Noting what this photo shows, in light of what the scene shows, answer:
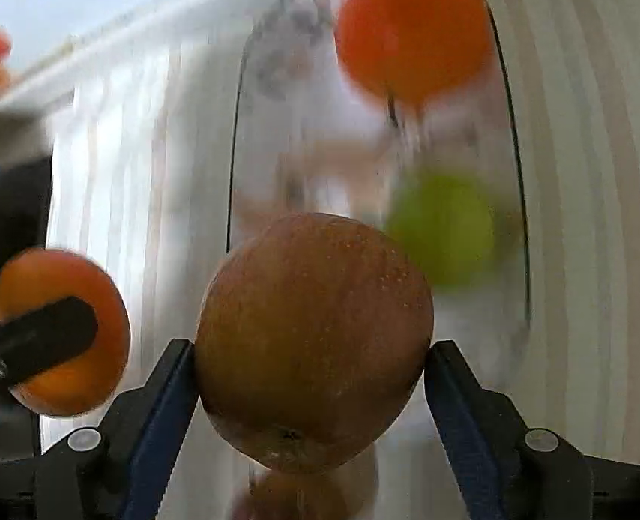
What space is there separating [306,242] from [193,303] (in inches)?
8.05

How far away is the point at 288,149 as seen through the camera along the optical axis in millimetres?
269

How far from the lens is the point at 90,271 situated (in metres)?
0.141

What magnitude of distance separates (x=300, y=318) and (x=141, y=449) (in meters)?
0.043

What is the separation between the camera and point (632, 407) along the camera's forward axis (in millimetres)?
181

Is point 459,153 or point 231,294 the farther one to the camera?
point 459,153

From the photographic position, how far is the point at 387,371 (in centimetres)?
10.0

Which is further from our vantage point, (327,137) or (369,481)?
(327,137)

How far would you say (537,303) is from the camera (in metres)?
0.210

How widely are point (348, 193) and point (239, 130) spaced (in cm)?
9.6

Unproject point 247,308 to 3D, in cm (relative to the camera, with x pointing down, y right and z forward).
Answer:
(1.1, -1.6, 10.2)

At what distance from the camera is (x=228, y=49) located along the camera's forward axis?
1.031 ft

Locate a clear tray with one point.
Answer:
(241,171)

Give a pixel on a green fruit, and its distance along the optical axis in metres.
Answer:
(446, 231), 0.181 metres

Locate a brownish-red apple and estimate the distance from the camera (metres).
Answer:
(315, 343), 0.097 metres

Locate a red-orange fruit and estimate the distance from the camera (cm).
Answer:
[412, 32], 18.0 cm

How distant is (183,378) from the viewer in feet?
0.348

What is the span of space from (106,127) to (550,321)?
1.203 feet

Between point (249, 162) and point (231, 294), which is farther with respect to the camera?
point (249, 162)

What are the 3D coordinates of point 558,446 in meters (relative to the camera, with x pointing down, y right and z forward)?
(0.035, 0.044, 0.072)

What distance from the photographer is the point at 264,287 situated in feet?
0.337
